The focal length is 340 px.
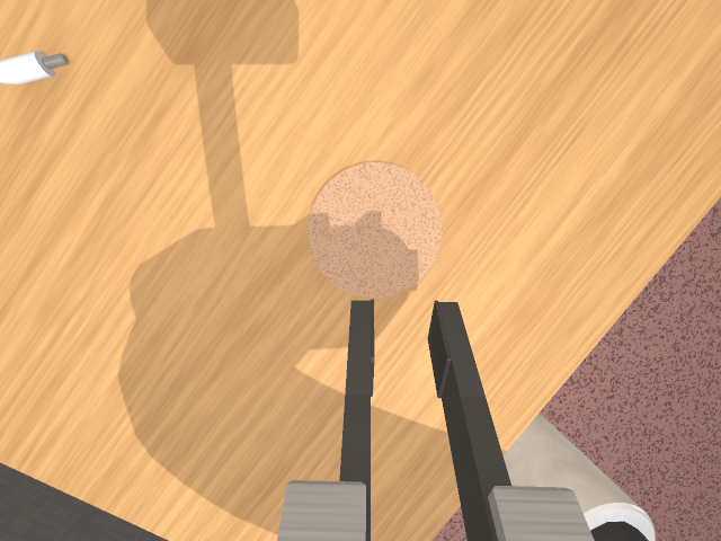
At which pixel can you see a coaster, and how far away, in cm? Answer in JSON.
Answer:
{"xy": [374, 230], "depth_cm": 22.4}

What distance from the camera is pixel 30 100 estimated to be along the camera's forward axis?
19.2 cm

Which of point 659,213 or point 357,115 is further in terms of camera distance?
point 659,213

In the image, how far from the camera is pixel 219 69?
20.0cm

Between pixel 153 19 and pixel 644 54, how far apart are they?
307 millimetres

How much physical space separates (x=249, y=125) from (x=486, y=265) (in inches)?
7.10

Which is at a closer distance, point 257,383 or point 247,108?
point 247,108

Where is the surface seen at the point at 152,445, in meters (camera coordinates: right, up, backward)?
(-0.144, -0.122, -0.238)

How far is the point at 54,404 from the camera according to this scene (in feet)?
0.737

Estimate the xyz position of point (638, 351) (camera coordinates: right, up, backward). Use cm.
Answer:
(86.9, -25.2, -107.2)

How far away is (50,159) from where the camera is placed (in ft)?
0.652

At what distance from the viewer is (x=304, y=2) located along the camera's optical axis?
19.9 cm

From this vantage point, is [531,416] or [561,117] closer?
[561,117]

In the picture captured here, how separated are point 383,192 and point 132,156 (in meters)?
0.152

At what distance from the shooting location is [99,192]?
0.205m

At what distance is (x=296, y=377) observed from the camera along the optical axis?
0.241 m

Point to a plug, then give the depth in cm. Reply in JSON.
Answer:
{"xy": [29, 68], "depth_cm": 18.0}

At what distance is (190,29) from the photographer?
0.195 metres

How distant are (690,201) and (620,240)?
0.059m
